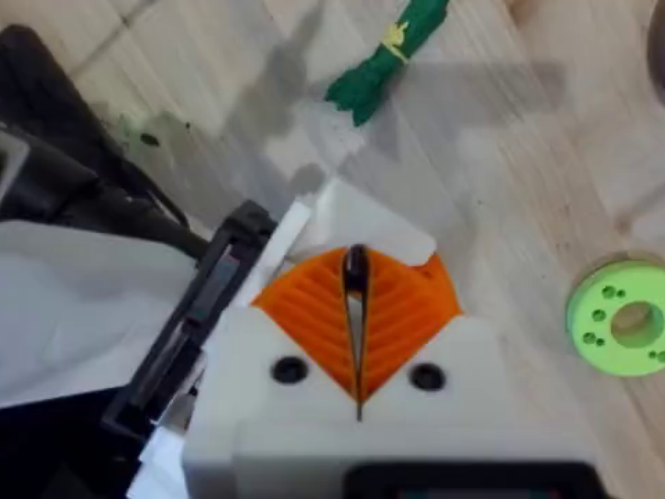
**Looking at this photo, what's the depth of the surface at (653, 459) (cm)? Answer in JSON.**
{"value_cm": 41.9}

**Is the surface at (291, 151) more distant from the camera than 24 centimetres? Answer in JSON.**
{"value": true}

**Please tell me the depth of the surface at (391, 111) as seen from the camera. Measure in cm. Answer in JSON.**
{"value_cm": 35.6}

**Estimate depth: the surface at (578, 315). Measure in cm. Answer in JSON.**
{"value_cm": 36.8}

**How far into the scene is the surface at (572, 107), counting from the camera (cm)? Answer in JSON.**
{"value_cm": 34.4}

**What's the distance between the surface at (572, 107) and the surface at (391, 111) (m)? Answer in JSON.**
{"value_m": 0.125}

